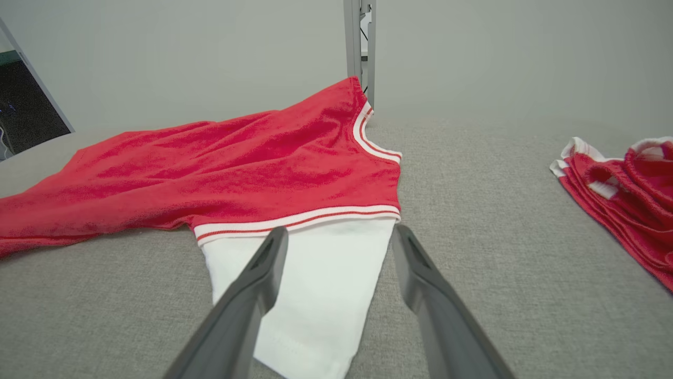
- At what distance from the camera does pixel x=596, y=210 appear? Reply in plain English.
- Relative to the camera, pixel x=596, y=210 sits at a depth of 201 millimetres.
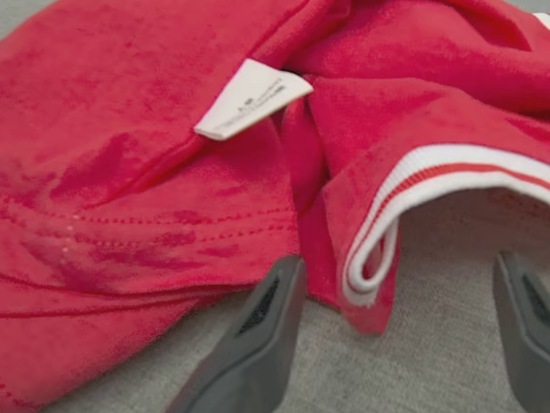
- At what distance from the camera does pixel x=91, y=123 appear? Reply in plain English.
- Relative to the camera, pixel x=91, y=123 sits at a depth of 150 millimetres.
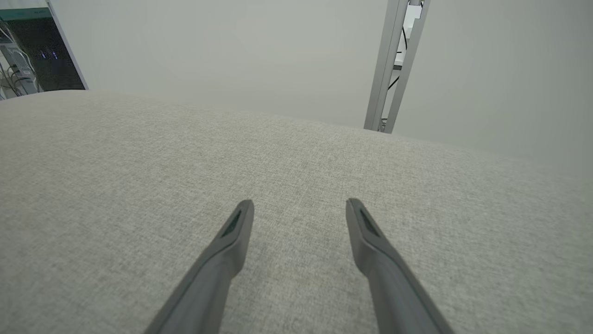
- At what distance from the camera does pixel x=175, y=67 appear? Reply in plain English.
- Relative to the camera, pixel x=175, y=67 sits at a depth of 626 millimetres.
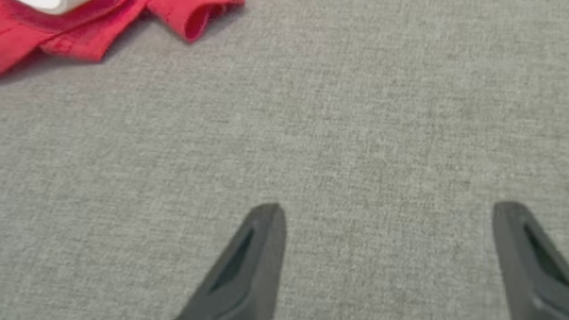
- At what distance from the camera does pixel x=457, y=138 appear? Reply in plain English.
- Relative to the camera, pixel x=457, y=138 sits at a depth of 161 millimetres.
